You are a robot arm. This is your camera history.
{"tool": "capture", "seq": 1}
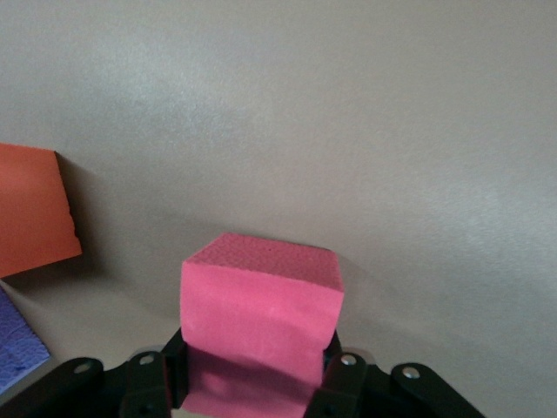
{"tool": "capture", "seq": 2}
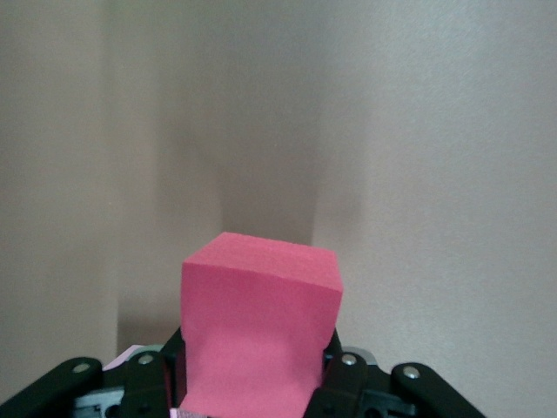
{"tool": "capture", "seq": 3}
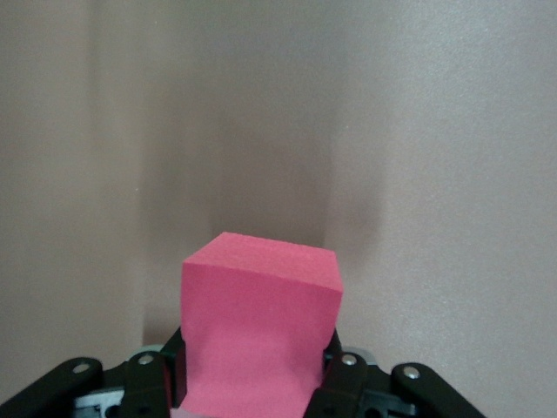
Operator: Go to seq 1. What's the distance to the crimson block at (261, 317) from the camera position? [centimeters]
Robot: 12.1 cm
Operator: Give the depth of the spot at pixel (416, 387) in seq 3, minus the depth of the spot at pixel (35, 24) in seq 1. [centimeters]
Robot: -8.2 cm
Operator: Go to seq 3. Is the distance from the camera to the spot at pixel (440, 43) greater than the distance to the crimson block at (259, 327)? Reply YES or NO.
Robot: YES
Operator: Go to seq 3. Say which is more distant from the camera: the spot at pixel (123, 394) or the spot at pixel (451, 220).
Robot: the spot at pixel (451, 220)
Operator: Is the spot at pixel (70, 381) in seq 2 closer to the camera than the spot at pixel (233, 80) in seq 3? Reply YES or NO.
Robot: YES
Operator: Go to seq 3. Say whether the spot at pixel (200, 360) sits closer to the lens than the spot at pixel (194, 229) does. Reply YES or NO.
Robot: YES
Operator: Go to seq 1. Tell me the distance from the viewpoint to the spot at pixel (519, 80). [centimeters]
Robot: 16.1 cm
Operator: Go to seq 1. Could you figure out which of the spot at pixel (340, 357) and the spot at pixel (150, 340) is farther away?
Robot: the spot at pixel (150, 340)
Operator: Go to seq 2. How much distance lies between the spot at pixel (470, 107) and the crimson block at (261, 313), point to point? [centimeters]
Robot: 18.7 cm
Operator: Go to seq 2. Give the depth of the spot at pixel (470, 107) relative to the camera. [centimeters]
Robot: 21.2 cm
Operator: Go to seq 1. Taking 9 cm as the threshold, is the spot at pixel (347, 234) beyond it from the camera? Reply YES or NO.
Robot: YES
